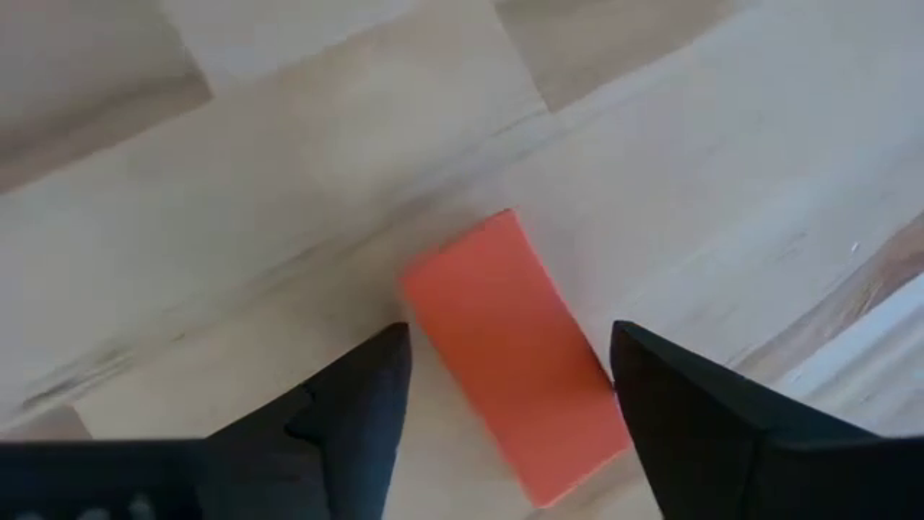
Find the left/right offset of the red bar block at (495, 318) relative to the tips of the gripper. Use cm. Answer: 0.5 left
